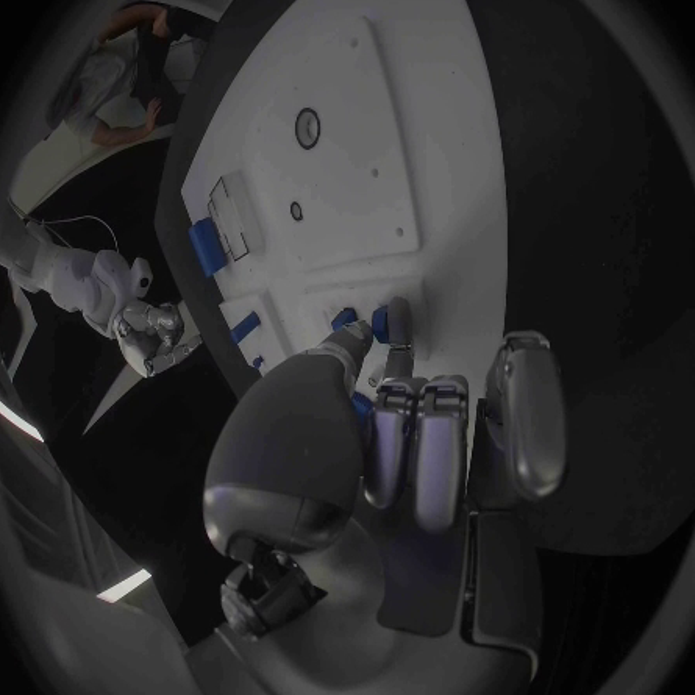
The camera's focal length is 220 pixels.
Looking through the camera, the small blue peg near <381, 322> is about 133 millimeters away.
In camera coordinates, point <252, 270> has a depth of 238 millimeters.
Between point <492, 224> and point <308, 164>, the object deeper in the scene is point <308, 164>.
Between point <522, 233> and point <414, 283>, the object deeper in the scene is point <414, 283>.
Checking point <196, 260> against point <335, 213>, the farther from the camera turns out to be point <196, 260>.
